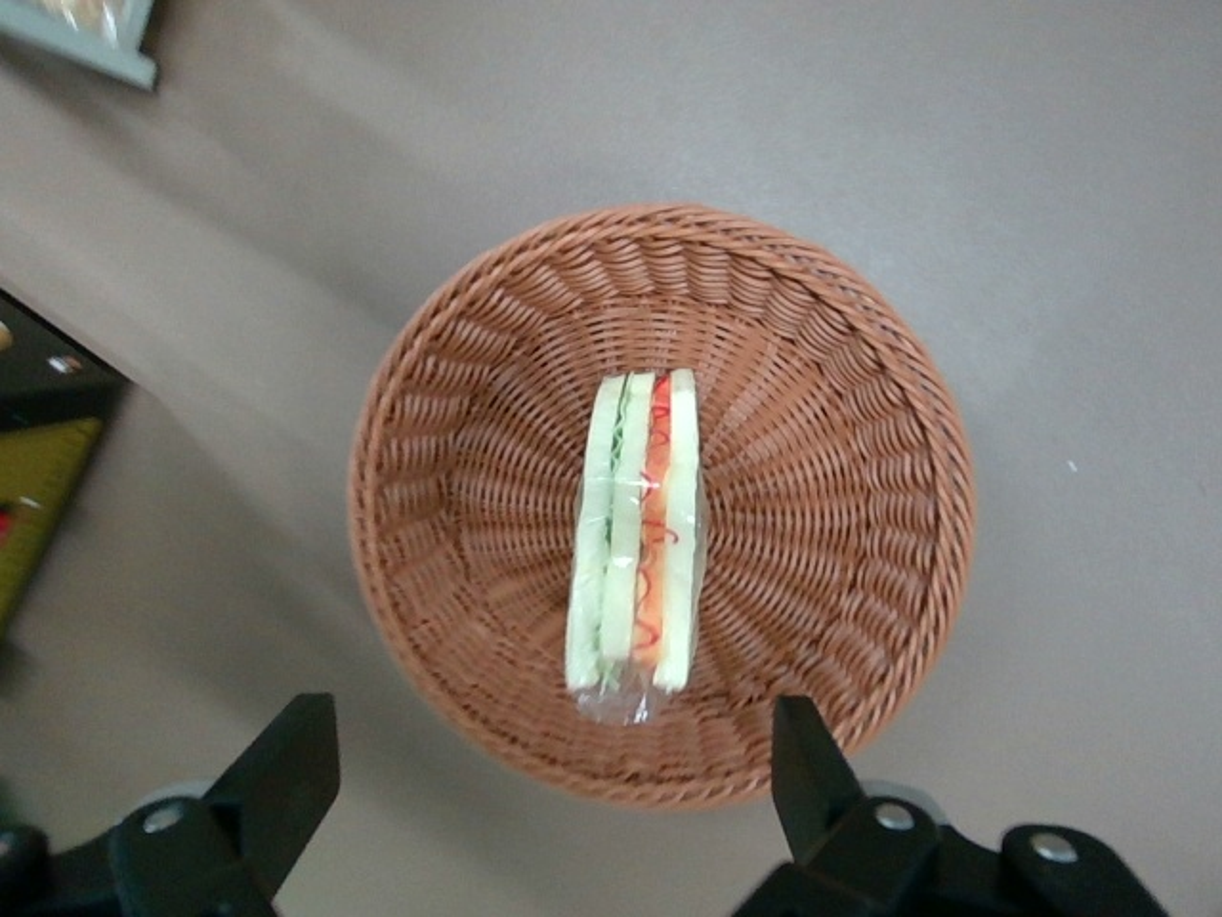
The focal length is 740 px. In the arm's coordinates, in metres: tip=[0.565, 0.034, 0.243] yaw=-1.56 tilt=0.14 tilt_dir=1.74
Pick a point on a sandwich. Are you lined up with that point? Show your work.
Sandwich: pixel (642, 543)
Where the gripper would land: (634, 527)
Gap right in the image ≈ 0.003 m
Gap up in the image ≈ -0.006 m
Image right, in the arm's axes = (cos(yaw), sin(yaw)) = (cos(-1.56), sin(-1.56)) = (0.011, -1.000)
Image up, in the arm's axes = (-sin(yaw), cos(yaw)) = (1.000, 0.011)
Move = gap right × image right + gap up × image up = 0.003 × (0.011, -1.000) + (-0.006) × (1.000, 0.011) = (-0.006, -0.003) m
New position = tip + move = (0.565, 0.034) + (-0.006, -0.003) = (0.559, 0.031) m
Length of the move = √((-0.006)² + (-0.003)²) = 0.007 m
Lined up (within 0.02 m)? 0.007 < 0.02, so yes
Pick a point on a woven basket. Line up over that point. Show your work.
Woven basket: pixel (793, 501)
Where the gripper would land: (634, 527)
Gap right in the image ≈ 0.072 m
Gap up in the image ≈ -0.005 m, ignoring height (the point only appears above the landing spot because of the viewpoint)
Image right, in the arm's axes = (cos(yaw), sin(yaw)) = (cos(-1.56), sin(-1.56)) = (0.011, -1.000)
Image up, in the arm's axes = (-sin(yaw), cos(yaw)) = (1.000, 0.011)
Move = gap right × image right + gap up × image up = 0.072 × (0.011, -1.000) + (-0.005) × (1.000, 0.011) = (-0.004, -0.072) m
New position = tip + move = (0.565, 0.034) + (-0.004, -0.072) = (0.561, -0.038) m
Length of the move = √((-0.004)² + (-0.072)²) = 0.072 m
Lined up to begin with (within 0.02 m)? 0.072 ≥ 0.02, so no
